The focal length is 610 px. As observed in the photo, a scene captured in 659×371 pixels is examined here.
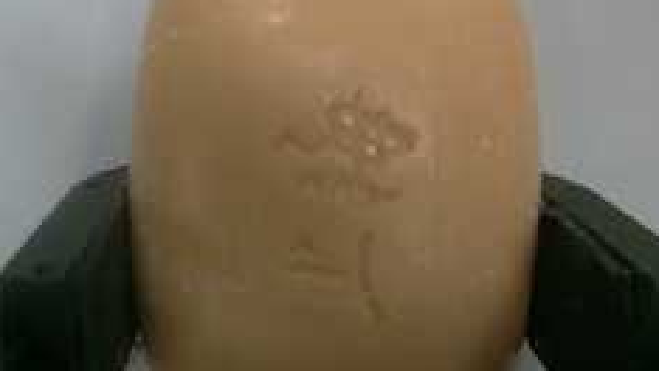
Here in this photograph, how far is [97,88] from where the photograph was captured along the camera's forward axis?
96 mm

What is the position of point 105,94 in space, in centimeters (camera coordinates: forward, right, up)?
(9.6, -3.6, 1.5)

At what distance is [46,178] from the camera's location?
0.10m

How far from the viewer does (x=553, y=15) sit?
0.329ft

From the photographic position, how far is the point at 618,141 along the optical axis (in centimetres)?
10.3

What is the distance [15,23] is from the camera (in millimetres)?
95

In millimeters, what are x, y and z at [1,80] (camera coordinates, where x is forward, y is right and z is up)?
(95, -53, 17)

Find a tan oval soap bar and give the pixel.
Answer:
[336,192]

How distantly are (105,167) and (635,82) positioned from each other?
87 mm

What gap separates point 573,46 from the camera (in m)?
0.10

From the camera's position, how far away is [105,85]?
96 millimetres

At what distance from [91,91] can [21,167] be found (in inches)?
0.68

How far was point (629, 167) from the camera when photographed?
0.10 meters

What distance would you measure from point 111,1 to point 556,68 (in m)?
0.07
